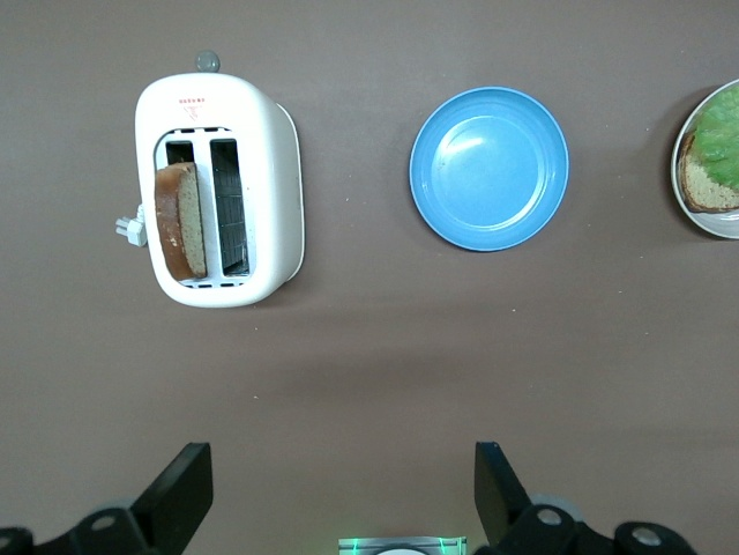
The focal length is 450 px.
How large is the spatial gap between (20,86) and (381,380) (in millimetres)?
595

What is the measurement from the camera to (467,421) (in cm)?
64.3

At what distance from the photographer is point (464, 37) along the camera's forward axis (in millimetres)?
546

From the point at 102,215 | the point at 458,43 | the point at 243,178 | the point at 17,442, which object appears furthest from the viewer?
the point at 17,442

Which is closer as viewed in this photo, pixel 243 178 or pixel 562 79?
pixel 243 178

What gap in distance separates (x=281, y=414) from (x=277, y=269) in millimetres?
281

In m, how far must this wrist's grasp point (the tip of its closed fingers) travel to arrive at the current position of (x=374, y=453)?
0.523

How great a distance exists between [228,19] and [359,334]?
16.91 inches

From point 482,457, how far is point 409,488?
0.579 meters

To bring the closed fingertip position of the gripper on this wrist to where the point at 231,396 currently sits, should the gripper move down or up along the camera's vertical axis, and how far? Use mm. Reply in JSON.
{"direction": "down", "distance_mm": 98}

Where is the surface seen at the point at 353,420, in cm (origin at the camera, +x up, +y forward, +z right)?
(-19.7, 64.2, -2.8)

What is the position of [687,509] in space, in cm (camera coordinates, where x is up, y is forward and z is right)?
(-34.4, 67.5, 47.8)

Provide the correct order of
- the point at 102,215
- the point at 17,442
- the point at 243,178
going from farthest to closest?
1. the point at 17,442
2. the point at 102,215
3. the point at 243,178

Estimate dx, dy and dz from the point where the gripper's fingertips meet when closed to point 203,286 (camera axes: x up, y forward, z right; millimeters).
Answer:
(59, 274, -156)

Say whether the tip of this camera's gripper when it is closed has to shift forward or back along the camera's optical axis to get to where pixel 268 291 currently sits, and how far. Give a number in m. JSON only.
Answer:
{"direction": "forward", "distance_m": 0.284}

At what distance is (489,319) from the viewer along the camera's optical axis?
2.017ft

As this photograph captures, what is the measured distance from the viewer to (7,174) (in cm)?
57.2

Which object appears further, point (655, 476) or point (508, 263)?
point (655, 476)

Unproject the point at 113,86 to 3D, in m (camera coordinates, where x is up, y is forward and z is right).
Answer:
(0.245, 0.553, -0.324)

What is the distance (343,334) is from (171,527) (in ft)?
1.627

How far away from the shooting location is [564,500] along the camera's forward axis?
2.196 ft

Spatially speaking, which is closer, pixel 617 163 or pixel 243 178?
pixel 243 178

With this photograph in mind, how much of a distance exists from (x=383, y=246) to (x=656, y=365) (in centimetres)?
42.4

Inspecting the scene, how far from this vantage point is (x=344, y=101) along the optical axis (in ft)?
1.835

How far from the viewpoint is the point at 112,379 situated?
2.057 feet

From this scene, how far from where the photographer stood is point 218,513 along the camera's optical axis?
2.200 ft

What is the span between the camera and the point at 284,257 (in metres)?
0.461
